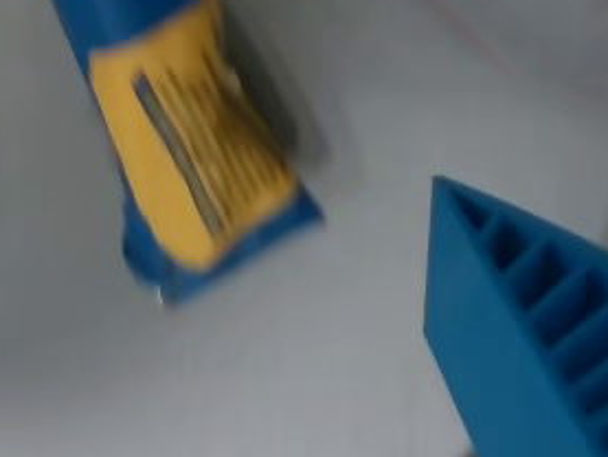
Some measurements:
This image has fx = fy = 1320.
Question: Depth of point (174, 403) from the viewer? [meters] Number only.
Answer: 0.312

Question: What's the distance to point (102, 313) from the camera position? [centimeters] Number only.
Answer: 30.0

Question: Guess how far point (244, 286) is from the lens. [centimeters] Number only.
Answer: 30.1

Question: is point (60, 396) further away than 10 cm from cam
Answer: Yes.

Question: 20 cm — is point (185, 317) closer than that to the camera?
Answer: No.

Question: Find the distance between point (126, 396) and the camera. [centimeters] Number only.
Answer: 31.0

